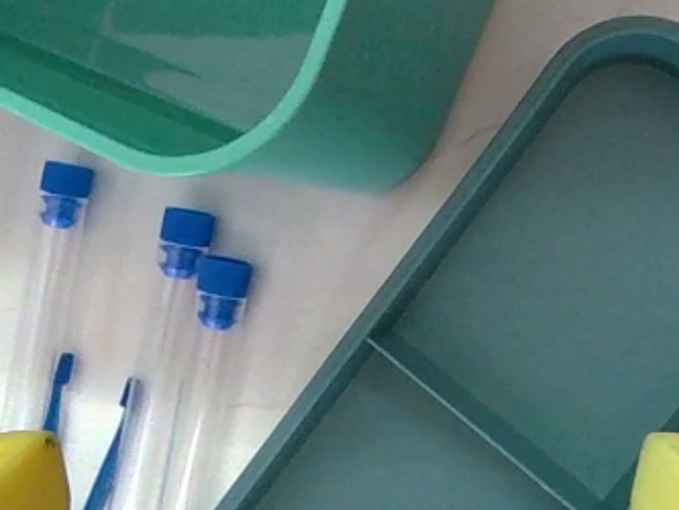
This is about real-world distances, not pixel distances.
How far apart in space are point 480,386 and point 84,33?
6.68 inches

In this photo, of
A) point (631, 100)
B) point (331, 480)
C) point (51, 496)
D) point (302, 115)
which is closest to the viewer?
point (51, 496)

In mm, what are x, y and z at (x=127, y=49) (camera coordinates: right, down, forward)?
(-69, -67, 257)

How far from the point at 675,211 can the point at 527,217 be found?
0.038 m

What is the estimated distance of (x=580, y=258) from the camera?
21.7 cm

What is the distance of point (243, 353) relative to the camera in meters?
0.246

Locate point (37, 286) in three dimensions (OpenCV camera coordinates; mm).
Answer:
(-100, 10, 267)

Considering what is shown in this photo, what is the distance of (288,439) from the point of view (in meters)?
0.215

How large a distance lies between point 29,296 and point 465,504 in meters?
0.154

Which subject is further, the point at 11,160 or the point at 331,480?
the point at 11,160

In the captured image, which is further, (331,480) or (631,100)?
(331,480)

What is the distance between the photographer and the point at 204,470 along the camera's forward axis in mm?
249

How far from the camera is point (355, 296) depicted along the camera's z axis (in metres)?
0.237

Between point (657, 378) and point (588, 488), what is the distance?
35 millimetres

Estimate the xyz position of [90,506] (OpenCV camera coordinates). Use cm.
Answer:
(-7.8, 7.9, 25.9)

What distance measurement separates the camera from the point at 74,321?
0.263 metres

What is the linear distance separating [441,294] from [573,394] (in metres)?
0.044

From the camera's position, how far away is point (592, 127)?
215 mm

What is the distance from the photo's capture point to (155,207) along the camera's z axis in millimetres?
255

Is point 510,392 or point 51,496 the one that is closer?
point 51,496

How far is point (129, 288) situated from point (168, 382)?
3.2cm

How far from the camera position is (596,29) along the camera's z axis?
0.190 meters

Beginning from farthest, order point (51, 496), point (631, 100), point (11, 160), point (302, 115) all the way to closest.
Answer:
point (11, 160) > point (631, 100) > point (302, 115) > point (51, 496)
